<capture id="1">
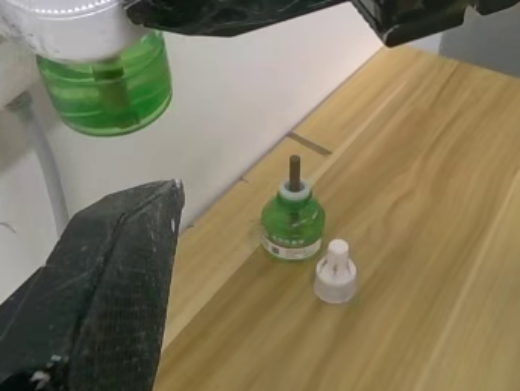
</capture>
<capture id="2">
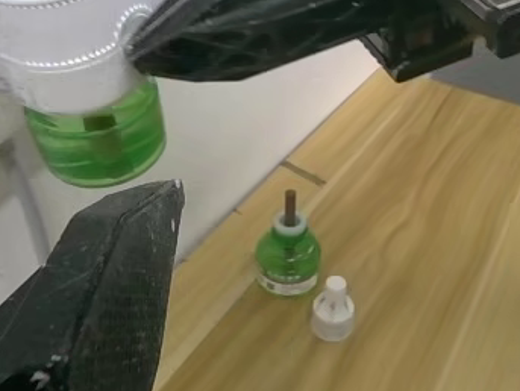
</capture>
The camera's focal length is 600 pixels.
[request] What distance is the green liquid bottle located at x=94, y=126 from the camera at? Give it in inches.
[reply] 7.1
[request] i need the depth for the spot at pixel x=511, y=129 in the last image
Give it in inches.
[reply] 22.6
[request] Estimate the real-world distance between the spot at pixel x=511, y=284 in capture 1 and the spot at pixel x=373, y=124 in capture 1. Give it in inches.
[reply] 7.9
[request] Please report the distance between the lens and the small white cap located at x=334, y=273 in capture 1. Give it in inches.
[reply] 15.0
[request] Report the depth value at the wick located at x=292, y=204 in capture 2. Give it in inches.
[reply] 14.9
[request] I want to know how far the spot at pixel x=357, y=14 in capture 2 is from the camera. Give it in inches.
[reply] 6.2
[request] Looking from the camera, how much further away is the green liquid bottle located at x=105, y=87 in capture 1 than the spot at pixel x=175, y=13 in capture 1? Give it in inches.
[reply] 1.2
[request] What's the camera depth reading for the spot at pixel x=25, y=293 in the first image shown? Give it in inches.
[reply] 2.8
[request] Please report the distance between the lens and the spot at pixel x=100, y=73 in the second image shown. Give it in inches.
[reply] 6.3
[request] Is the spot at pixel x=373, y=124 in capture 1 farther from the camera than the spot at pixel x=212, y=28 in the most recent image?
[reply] yes
